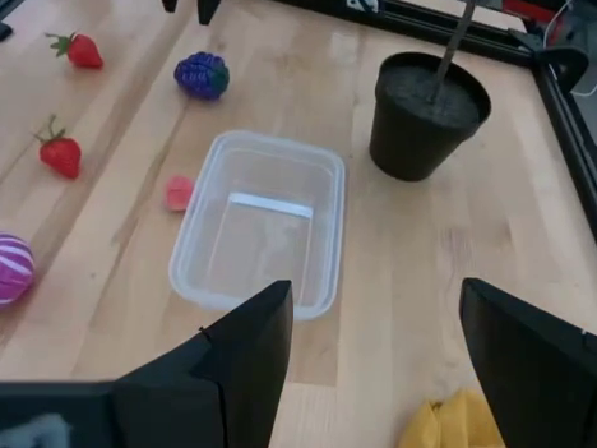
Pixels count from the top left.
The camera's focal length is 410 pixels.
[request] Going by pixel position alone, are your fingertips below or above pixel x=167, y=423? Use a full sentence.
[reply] The fingertips appear above pixel x=167, y=423 in the picture.
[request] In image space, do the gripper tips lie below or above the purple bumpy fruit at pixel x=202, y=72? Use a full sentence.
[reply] In the 2D image, the gripper tips are below the purple bumpy fruit at pixel x=202, y=72.
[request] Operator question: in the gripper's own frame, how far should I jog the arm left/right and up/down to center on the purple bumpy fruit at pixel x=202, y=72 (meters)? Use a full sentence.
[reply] The sideways and vertical offset from the gripper's axis to the purple bumpy fruit at pixel x=202, y=72 is 0.153 m to the left and 0.054 m up.
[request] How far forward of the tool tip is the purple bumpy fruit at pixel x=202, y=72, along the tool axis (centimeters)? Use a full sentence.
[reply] The approach-axis offset between the TCP and the purple bumpy fruit at pixel x=202, y=72 is 37.0 cm.
